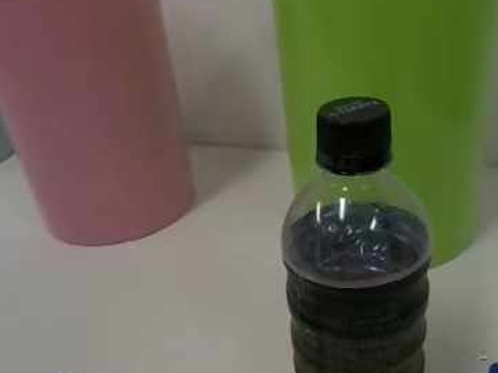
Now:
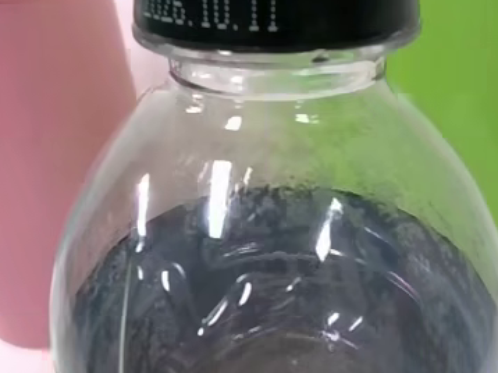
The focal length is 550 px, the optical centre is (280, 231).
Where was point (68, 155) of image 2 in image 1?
[119, 89]
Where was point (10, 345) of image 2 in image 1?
[61, 241]
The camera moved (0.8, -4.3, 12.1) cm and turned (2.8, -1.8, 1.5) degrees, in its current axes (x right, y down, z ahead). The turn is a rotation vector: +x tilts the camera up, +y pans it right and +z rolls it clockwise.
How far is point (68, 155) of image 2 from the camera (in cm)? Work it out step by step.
In image 1: (119, 89)
Lens distortion: small
Without the rotation = (119, 89) rotated by (-2.8, 1.8, -1.5) degrees = (136, 122)
Shift in x = 136 - 68 = 68 px
Pixels from centre = 136 - 280 = -144 px
Depth = (focal length × move right - pixels from centre × move ahead) / shift = (550 × 0.8 - (-144) × 12.1) / 68 = (440 - (-1742.4)) / 68 = 2182.4 / 68 = 32.1 cm
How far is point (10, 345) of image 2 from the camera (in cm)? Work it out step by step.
In image 1: (61, 241)
Lens distortion: small
Without the rotation = (61, 241) rotated by (-2.8, 1.8, -1.5) degrees = (81, 273)
Shift in y = 273 - 345 = -72 px
Pixels from centre = 273 - 231 = 42 px
Depth = (focal length × move down - pixels from centre × move ahead) / shift = (550 × (-4.3) - 42 × 12.1) / (-72) = (-2365 - 508.2) / (-72) = -2873.2 / (-72) = 39.9 cm
